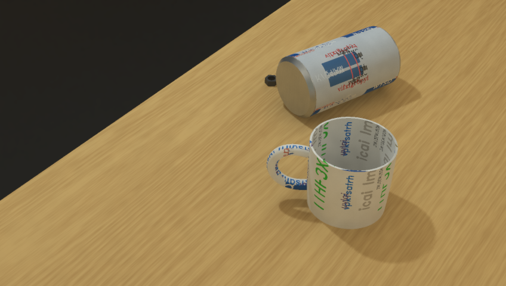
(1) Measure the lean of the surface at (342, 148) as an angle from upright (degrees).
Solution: About 1°.
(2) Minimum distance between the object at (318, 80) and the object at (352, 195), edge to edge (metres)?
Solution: About 0.071 m.
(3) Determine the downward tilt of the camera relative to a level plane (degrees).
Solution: About 39°.
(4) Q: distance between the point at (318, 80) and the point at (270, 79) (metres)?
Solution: About 0.103 m.
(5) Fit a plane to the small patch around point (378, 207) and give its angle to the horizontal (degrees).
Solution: About 87°.
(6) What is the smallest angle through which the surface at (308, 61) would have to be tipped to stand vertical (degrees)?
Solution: About 77°.
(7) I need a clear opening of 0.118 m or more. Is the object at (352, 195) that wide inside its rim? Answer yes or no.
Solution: No.
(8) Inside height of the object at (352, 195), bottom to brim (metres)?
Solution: About 0.065 m.
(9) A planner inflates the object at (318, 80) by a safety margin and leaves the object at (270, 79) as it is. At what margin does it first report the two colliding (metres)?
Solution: About 0.025 m.
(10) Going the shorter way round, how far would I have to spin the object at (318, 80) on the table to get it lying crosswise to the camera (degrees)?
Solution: About 34°.
